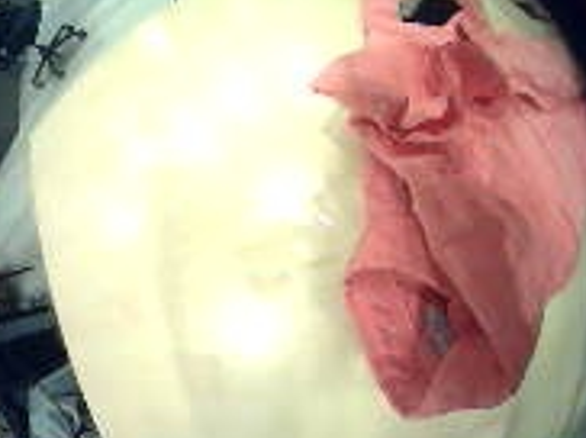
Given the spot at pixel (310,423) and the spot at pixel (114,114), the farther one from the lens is the spot at pixel (114,114).
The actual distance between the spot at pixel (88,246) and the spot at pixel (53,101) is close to 221 cm.
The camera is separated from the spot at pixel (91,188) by 21 cm.
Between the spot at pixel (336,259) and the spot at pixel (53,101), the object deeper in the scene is the spot at pixel (53,101).
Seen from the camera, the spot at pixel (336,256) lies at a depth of 18 cm.
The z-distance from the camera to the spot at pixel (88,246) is 21 cm.
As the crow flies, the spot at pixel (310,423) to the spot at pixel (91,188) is 34 cm.
